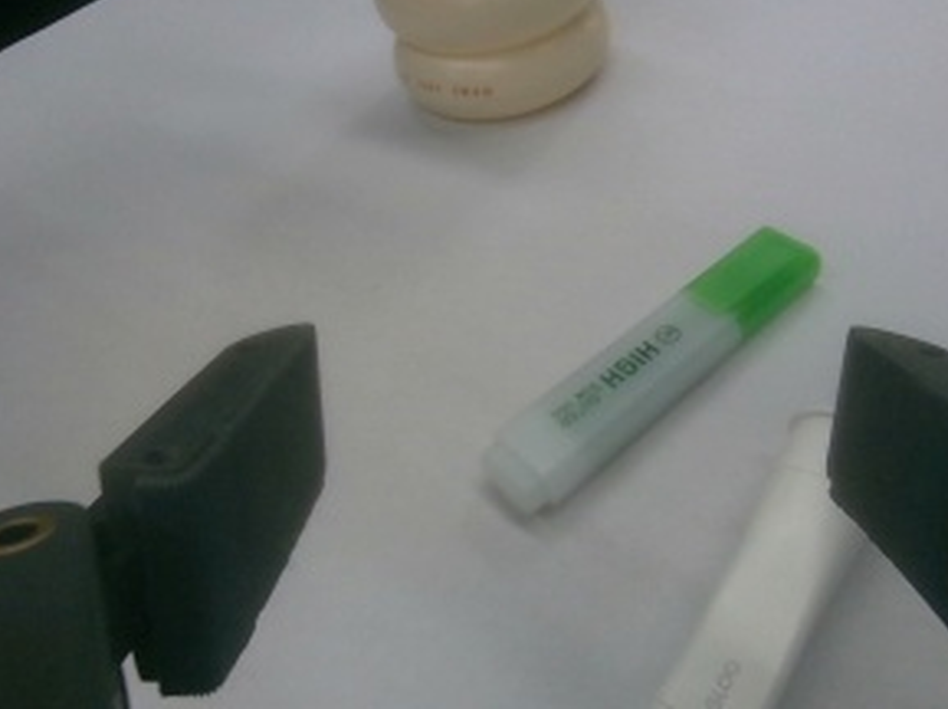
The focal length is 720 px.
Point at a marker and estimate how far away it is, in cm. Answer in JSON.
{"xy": [601, 405], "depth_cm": 18.7}
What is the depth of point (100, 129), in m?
0.384
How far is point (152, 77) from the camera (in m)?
0.420
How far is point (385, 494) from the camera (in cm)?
19.8
